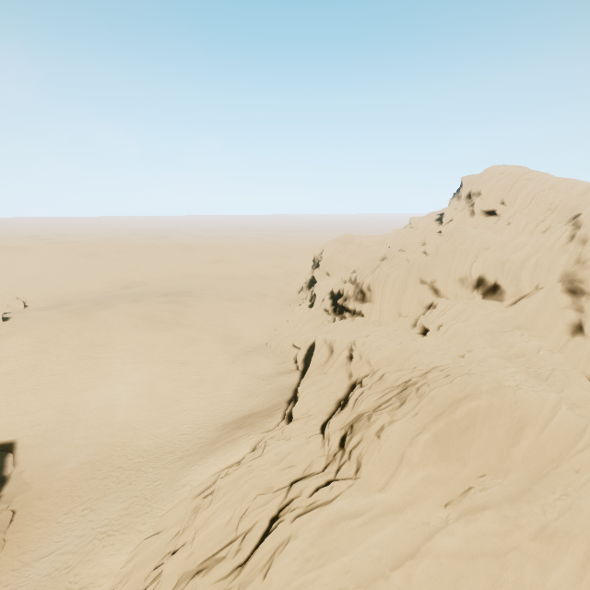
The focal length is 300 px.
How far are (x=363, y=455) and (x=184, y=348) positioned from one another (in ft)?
105

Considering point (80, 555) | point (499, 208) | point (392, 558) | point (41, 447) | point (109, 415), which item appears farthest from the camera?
point (499, 208)

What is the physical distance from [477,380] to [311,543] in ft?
33.9

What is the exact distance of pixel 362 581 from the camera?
10.5 metres

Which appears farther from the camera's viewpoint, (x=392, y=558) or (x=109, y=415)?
(x=109, y=415)

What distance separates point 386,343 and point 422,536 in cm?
1342

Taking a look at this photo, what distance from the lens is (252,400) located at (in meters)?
32.7

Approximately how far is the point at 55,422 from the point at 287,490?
24.2 meters

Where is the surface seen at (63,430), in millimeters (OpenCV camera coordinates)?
(-20619, 12092, 26234)

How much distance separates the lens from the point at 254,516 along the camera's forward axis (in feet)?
47.4

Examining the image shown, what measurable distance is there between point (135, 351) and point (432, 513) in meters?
35.7

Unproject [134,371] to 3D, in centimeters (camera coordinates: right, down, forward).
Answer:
(-1849, 885, 3391)

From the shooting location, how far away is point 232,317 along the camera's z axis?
2100 inches

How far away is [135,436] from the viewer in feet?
90.0

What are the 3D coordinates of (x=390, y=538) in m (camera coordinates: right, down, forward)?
(3.72, 9.52, 11.52)

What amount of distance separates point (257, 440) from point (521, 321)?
24.3 metres

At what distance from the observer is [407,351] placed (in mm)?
22188

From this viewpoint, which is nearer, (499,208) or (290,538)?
(290,538)

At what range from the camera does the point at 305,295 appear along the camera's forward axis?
63844 mm

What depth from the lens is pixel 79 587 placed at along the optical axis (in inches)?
672

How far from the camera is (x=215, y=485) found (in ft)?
63.5

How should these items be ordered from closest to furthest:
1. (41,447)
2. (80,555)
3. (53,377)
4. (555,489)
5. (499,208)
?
(555,489), (80,555), (41,447), (53,377), (499,208)

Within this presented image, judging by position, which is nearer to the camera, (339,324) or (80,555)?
(80,555)
